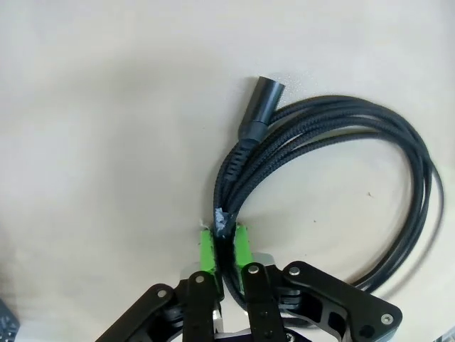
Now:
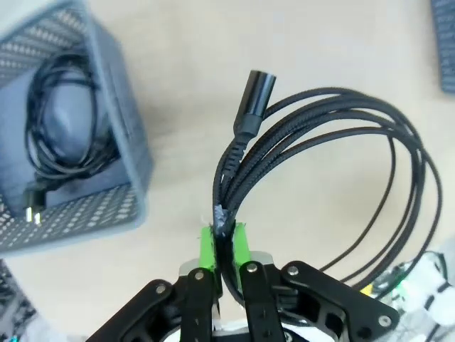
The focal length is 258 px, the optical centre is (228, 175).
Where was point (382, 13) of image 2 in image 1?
[393, 34]
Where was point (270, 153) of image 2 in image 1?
moved
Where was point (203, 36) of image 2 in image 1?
out of view
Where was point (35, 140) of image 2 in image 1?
out of view
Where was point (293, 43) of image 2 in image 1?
[132, 154]
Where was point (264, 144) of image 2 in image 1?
moved
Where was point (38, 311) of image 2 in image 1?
out of view
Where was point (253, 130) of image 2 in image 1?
moved
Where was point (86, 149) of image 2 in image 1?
out of view
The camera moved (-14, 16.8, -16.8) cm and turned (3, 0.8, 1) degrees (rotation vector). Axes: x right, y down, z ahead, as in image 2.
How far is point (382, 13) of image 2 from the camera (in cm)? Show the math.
Match in image 1: (393, 34)
Lens distortion: too large to triangulate
Depth ~ 29.4 cm
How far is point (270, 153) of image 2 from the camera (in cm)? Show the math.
Match in image 1: it moved, so can't triangulate
Depth ~ 12.9 cm
